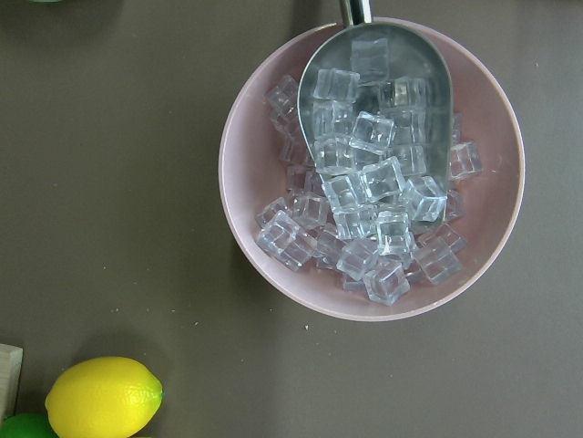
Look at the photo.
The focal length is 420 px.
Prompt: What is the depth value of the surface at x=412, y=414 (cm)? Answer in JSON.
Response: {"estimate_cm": 37.2}

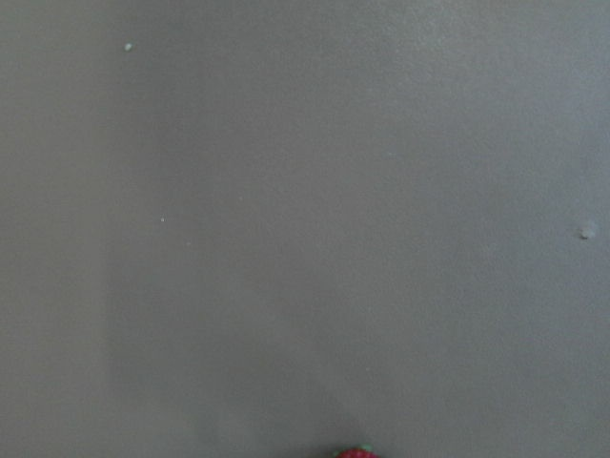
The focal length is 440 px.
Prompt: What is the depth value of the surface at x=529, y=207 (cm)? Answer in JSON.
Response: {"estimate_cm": 16.2}

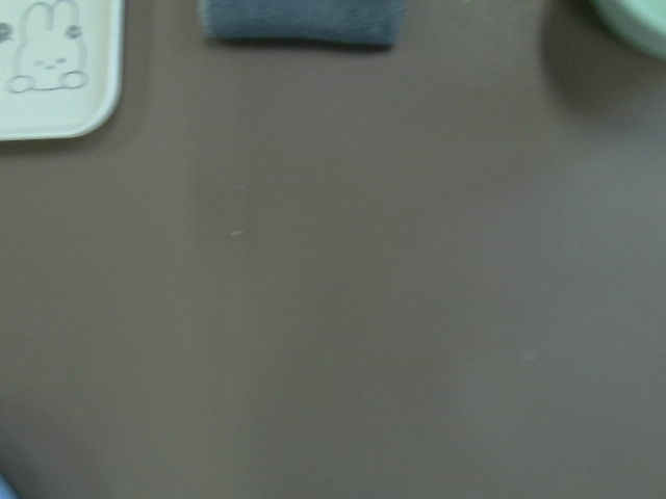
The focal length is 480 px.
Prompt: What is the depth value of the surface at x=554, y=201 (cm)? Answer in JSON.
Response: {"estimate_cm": 27.5}

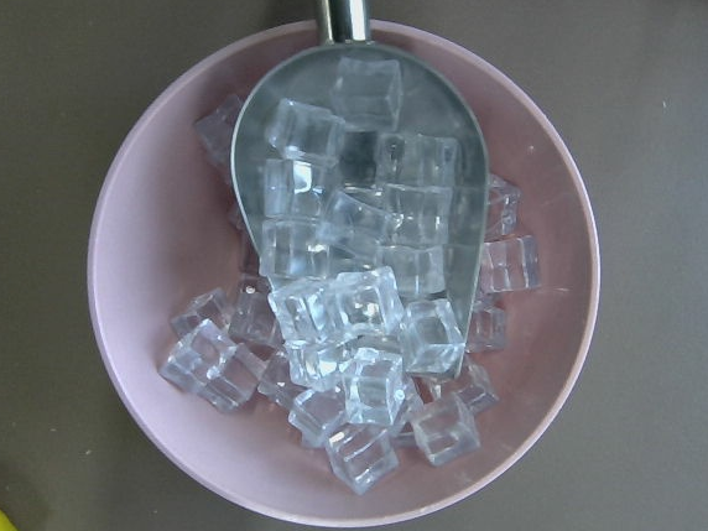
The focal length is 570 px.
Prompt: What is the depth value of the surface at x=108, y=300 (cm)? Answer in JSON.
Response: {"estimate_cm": 23.5}

